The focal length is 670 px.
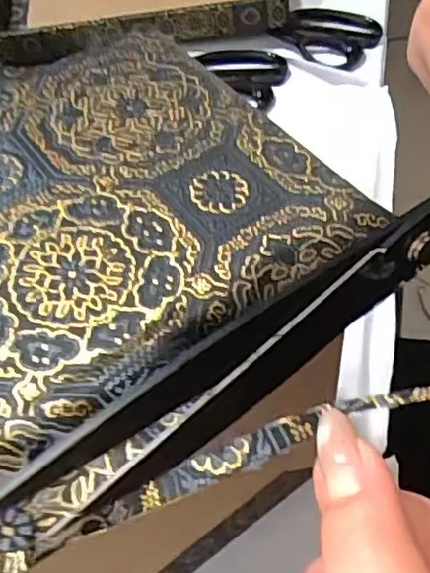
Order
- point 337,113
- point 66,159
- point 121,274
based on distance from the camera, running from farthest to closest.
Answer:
1. point 337,113
2. point 66,159
3. point 121,274

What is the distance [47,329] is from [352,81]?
1.451 feet

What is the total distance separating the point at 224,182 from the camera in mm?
194

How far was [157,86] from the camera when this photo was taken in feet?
0.733

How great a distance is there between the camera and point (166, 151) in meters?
0.204

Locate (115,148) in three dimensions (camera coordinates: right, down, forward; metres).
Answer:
(-0.030, -0.043, 0.206)

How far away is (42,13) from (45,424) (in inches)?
20.96

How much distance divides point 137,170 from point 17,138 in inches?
1.64

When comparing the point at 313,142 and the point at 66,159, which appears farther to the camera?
the point at 313,142

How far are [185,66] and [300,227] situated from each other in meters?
0.083

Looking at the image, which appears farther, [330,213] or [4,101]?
[4,101]

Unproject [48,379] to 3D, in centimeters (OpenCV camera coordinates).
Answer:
(-3.9, 2.2, 16.0)

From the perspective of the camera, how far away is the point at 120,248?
182 mm

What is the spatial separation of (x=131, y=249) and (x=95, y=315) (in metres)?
0.022

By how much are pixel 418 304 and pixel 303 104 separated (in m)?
0.769

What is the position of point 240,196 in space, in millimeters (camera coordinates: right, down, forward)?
(7, -26, 190)

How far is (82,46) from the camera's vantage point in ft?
1.934

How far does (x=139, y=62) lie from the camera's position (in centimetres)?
23.3

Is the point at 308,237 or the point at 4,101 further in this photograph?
the point at 4,101

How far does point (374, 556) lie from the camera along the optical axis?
0.356 ft

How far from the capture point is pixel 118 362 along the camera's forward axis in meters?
0.160

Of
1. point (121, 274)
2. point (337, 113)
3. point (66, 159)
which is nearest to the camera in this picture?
point (121, 274)

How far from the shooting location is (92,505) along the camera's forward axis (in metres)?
0.152
